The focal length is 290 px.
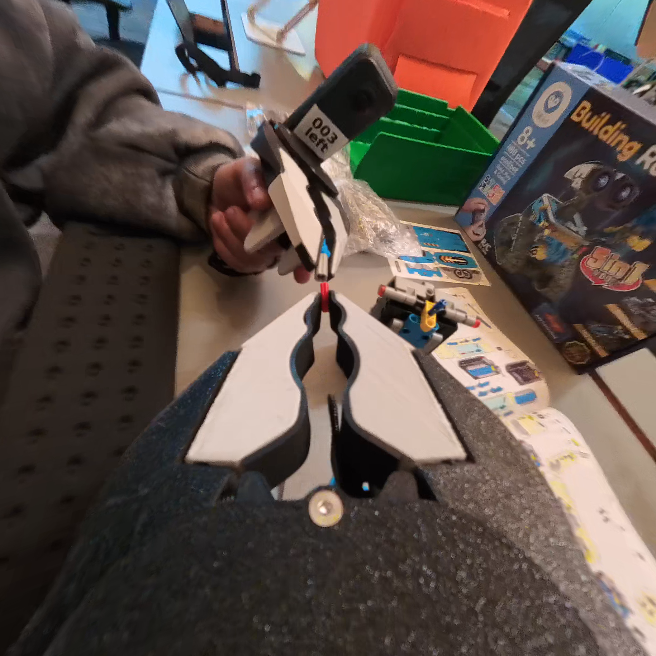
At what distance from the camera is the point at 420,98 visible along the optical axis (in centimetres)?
55.5

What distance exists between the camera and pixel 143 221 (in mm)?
276

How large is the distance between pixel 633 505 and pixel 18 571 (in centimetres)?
49.0

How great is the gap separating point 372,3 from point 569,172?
44.4cm

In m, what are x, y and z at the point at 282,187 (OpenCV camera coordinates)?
(-0.027, -0.083, 0.170)

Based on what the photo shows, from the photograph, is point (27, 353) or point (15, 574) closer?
point (15, 574)

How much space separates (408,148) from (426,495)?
480 mm

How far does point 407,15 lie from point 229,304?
1.821 ft

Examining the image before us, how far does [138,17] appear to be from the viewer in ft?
7.24

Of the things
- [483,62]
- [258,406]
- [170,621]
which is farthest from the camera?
[483,62]

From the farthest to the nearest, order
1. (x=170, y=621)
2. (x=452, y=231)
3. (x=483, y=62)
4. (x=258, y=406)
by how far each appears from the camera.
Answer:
1. (x=483, y=62)
2. (x=452, y=231)
3. (x=258, y=406)
4. (x=170, y=621)

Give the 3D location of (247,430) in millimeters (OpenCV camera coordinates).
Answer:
(-19, 25, 70)

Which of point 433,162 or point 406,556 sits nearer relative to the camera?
point 406,556

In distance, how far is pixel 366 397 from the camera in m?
0.08

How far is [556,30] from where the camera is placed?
84.9 centimetres

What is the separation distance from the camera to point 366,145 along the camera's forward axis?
0.59 metres

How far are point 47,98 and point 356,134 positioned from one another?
286 millimetres

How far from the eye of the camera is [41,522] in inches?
6.31

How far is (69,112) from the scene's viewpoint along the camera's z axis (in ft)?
0.94

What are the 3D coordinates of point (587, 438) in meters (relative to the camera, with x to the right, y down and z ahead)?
(0.292, 0.124, 0.326)

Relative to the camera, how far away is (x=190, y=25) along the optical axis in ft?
2.41

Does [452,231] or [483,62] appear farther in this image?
[483,62]

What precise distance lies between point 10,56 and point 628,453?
0.70 meters
